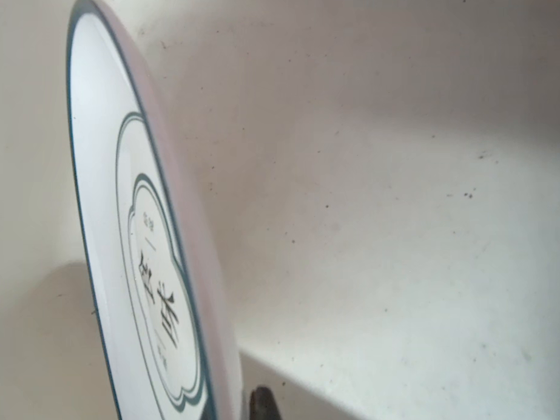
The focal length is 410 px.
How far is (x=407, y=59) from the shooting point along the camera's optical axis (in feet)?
0.580

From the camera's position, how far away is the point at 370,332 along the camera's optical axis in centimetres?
19.5

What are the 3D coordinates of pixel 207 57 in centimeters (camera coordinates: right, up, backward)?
(-4.0, 7.8, -21.5)

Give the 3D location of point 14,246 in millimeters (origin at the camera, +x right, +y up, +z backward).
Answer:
(-161, -20, -235)

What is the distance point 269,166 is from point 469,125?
8.9 cm

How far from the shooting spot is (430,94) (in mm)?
175

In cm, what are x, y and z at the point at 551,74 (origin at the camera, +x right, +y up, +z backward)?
(10.0, 4.8, -16.0)

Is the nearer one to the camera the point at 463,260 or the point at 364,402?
the point at 463,260

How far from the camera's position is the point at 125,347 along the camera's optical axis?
180 mm

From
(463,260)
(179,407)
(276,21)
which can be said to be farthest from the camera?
(276,21)

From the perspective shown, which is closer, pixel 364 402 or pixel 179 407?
pixel 179 407

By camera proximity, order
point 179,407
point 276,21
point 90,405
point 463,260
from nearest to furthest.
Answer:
point 179,407 < point 463,260 < point 276,21 < point 90,405

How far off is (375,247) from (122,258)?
11.3 centimetres

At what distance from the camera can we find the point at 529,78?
0.532 feet

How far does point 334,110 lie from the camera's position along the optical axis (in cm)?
19.1

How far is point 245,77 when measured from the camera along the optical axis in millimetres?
207

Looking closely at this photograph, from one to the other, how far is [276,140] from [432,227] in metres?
0.080

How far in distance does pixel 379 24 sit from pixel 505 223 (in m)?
0.093

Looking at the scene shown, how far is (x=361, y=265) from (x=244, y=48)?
11.6 cm

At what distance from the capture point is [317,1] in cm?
18.9

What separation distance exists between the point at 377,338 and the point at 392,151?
0.079 meters

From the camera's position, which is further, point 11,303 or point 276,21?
point 11,303

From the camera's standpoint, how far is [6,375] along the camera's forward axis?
0.712 ft
